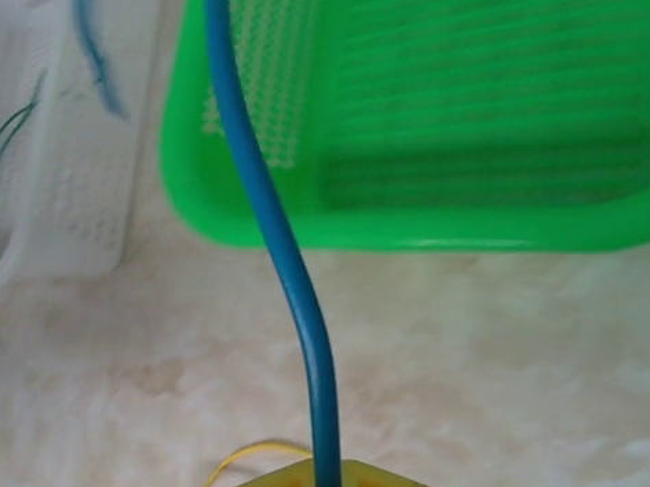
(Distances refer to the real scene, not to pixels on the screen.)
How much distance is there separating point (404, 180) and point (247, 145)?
0.250 meters

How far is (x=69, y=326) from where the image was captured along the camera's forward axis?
16.90 inches

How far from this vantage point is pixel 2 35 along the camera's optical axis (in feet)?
1.801

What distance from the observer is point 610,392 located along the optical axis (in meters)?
0.237

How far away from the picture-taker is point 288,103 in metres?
0.337

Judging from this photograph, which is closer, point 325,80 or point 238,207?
point 238,207

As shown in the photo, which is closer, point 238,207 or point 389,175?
point 238,207

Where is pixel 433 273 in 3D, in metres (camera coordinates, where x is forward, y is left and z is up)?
(0.294, -0.059, -0.016)

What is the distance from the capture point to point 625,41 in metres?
0.274

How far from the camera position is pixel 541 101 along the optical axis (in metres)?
0.287

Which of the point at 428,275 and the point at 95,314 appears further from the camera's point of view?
the point at 95,314

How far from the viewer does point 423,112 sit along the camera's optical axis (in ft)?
1.053

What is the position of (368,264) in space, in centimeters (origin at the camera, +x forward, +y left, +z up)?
(31.5, -2.5, -1.3)

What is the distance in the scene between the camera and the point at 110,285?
1.372 feet

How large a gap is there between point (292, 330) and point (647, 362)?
188 millimetres

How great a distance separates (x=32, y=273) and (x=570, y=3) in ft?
1.152

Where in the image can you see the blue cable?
(291, 263)

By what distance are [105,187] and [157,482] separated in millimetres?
208
